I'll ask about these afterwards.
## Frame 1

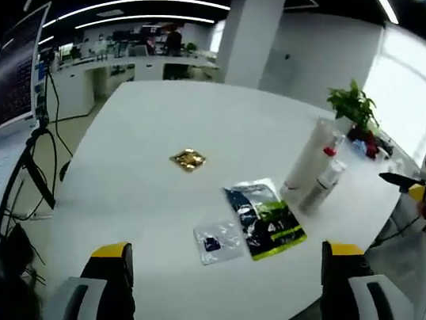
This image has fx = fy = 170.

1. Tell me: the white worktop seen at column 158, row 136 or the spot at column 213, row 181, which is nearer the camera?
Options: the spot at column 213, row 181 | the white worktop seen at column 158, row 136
the spot at column 213, row 181
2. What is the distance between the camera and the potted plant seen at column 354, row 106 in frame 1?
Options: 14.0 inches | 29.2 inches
29.2 inches
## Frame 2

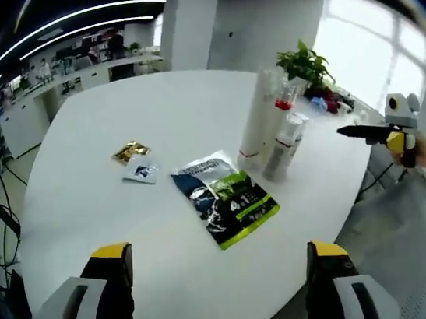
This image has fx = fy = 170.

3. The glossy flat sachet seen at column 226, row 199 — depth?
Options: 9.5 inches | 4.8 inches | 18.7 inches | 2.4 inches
9.5 inches
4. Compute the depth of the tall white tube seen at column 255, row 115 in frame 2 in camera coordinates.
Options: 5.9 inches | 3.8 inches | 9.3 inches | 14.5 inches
9.3 inches
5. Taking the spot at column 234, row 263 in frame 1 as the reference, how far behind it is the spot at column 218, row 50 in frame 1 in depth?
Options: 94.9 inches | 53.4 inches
94.9 inches
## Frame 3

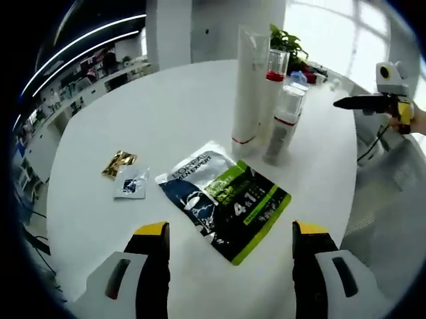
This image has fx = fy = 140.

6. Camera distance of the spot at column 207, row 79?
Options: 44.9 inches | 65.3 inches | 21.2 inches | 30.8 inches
21.2 inches
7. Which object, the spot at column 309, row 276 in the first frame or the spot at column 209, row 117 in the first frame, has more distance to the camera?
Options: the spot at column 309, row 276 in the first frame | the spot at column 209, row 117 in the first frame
the spot at column 209, row 117 in the first frame
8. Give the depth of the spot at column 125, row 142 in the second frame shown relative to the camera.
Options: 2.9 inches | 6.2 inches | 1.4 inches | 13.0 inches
13.0 inches
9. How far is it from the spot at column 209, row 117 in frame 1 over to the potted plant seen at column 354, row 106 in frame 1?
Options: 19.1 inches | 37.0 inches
37.0 inches
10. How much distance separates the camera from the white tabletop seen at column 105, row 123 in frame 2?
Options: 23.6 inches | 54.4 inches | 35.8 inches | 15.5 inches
15.5 inches
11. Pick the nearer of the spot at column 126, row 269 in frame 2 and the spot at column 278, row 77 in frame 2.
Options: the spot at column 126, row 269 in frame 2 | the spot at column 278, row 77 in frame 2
the spot at column 126, row 269 in frame 2
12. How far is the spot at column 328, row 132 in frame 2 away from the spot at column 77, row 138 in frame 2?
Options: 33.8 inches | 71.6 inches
33.8 inches
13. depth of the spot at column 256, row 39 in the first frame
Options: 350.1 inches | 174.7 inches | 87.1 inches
87.1 inches
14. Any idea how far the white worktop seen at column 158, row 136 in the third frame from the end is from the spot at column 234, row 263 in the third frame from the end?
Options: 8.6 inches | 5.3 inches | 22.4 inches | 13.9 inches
13.9 inches
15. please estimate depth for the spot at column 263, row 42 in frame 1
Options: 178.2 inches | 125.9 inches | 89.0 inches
89.0 inches
